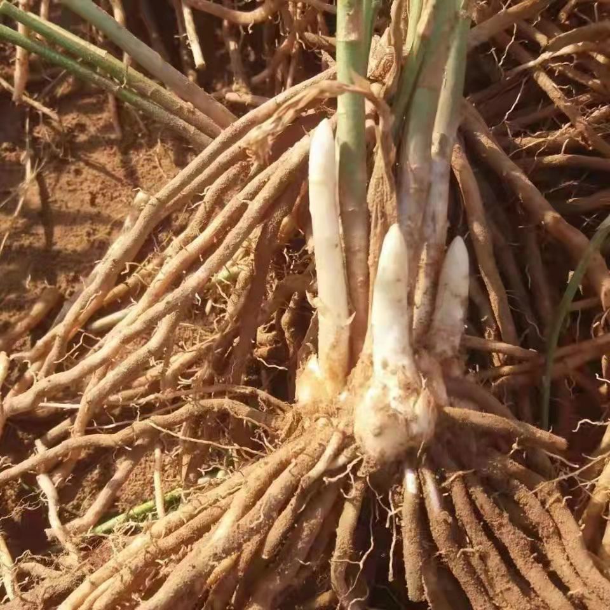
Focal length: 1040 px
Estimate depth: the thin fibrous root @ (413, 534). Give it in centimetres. 48.3 centimeters
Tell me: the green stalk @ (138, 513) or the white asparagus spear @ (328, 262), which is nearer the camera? the white asparagus spear
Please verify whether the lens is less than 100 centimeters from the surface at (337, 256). yes
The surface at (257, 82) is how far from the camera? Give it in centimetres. 65.8 centimeters
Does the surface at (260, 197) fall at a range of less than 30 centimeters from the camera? no
